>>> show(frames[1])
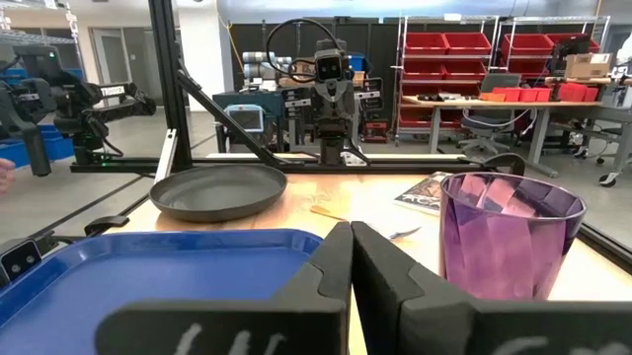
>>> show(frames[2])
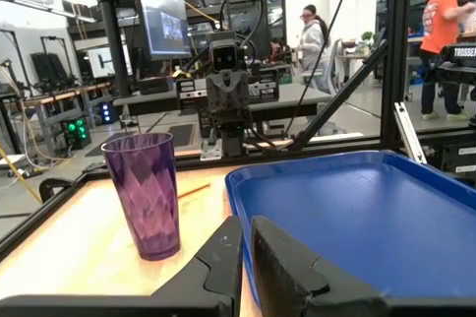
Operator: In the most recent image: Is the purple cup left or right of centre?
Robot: left
